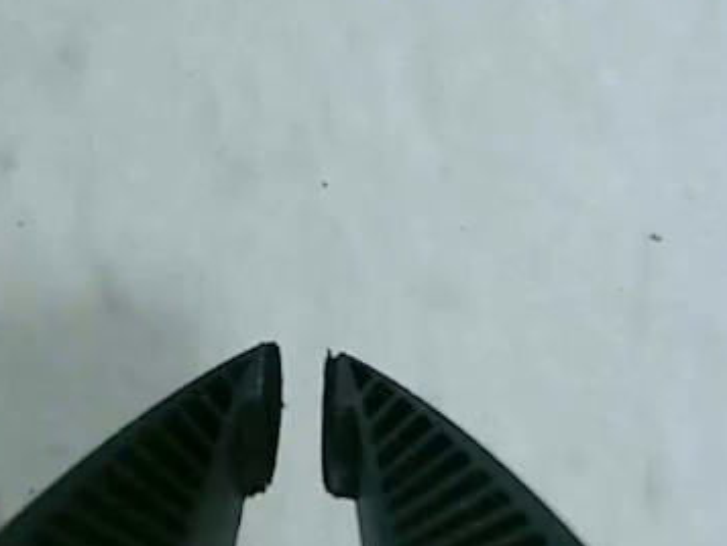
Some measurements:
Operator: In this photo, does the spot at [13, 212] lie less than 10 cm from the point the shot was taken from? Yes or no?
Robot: no
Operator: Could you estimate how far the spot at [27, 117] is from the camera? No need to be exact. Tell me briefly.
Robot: Maybe 16 cm.
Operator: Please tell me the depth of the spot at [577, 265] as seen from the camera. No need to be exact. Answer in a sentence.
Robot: It's 17 cm away.
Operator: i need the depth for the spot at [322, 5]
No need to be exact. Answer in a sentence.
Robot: The spot at [322, 5] sits about 17 cm away.
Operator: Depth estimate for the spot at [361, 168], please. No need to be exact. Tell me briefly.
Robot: 17 cm.
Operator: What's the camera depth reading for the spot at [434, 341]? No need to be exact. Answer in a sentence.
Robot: It's roughly 16 cm from the lens.
